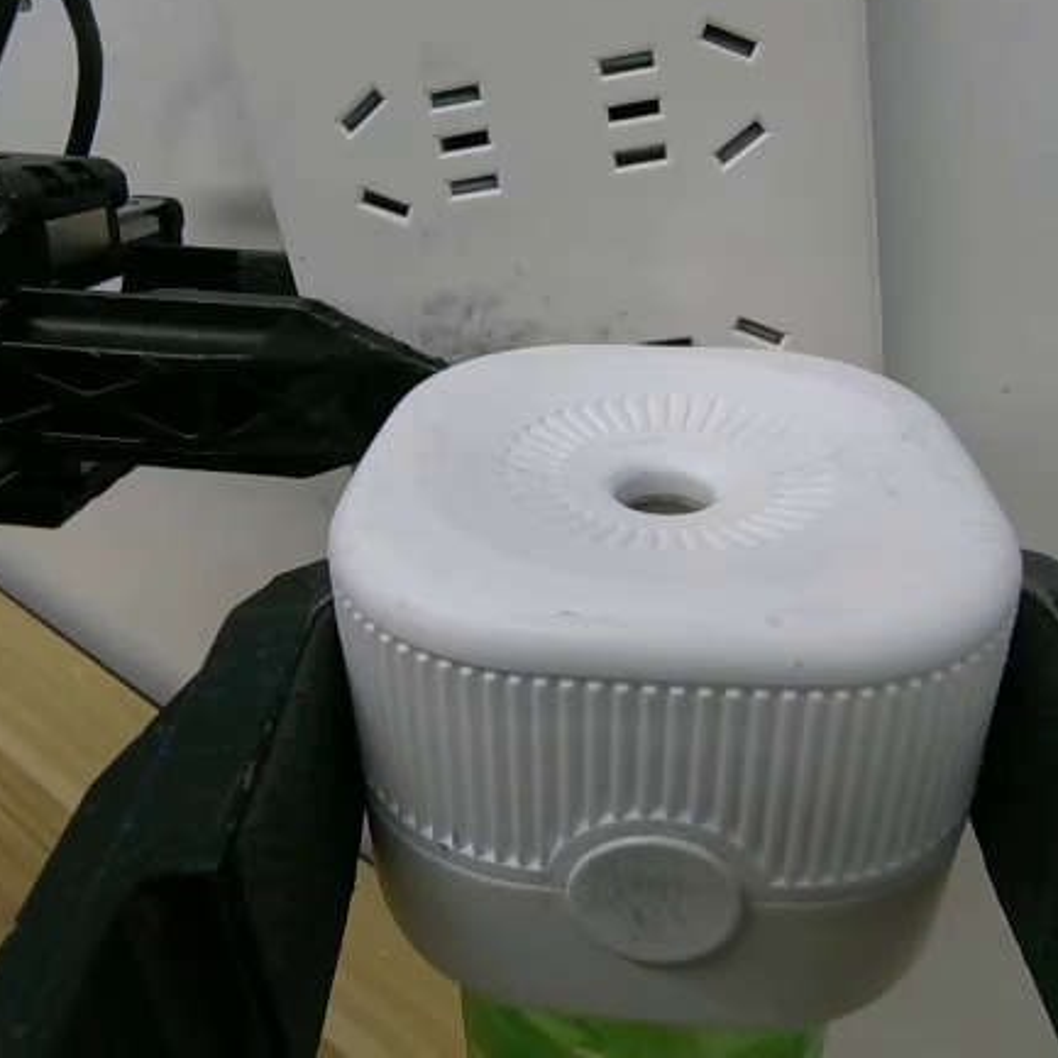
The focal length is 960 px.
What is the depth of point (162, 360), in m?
0.134
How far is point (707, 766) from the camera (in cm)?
6.6
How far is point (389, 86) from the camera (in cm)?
12.4
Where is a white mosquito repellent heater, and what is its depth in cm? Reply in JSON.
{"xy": [668, 621], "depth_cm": 6.5}
